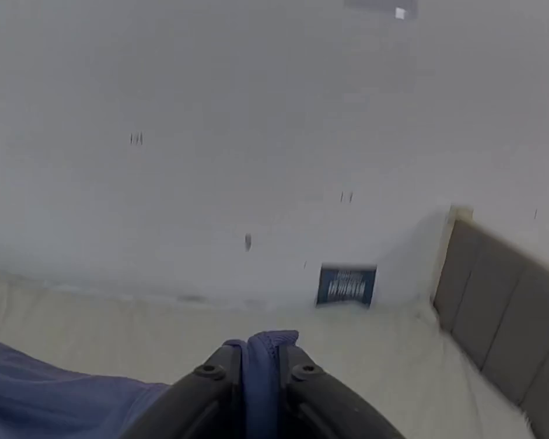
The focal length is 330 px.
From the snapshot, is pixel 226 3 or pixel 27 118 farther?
pixel 27 118

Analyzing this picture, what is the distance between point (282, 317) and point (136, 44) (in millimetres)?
882

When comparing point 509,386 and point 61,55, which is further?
point 61,55

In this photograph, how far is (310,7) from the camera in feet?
2.602

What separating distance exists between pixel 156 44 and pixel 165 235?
55.7 cm

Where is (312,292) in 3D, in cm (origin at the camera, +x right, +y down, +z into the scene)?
(11.8, 22.8, 101.4)

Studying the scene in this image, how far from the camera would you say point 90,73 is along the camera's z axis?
0.816m

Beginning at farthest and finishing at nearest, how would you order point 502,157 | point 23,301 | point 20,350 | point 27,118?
point 502,157 → point 27,118 → point 23,301 → point 20,350

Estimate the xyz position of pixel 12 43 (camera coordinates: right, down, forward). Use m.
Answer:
(-0.869, -0.576, 0.763)

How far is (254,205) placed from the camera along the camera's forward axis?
93.8 centimetres

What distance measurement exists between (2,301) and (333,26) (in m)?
1.232

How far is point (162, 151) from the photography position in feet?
2.914

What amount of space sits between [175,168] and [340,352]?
65.6cm

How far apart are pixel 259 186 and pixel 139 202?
1.174 ft

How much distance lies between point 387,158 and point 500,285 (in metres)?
0.473

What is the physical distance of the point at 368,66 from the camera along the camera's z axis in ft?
2.762

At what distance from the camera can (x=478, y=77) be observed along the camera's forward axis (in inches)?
33.46

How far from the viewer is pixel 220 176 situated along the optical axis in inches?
35.98

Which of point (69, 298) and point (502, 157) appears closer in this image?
point (69, 298)

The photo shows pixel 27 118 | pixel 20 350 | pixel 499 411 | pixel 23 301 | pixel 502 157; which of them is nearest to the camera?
pixel 499 411

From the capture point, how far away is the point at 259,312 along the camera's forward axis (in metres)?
0.936

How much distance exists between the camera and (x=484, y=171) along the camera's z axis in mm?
930

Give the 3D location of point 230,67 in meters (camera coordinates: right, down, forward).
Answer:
(-0.120, -0.412, 0.834)
